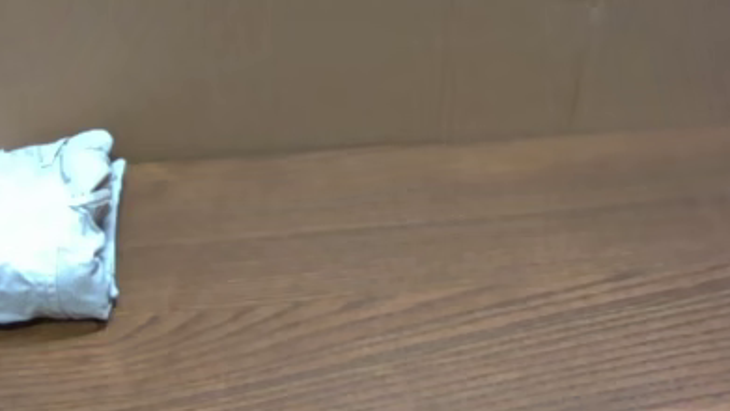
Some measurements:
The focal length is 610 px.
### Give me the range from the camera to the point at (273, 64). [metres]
0.579m.

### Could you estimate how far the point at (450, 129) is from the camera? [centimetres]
65.0cm.

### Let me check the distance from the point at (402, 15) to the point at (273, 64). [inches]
5.1in.

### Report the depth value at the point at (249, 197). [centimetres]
53.1cm.

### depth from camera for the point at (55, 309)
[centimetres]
35.1cm.

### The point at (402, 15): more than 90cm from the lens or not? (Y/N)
N.

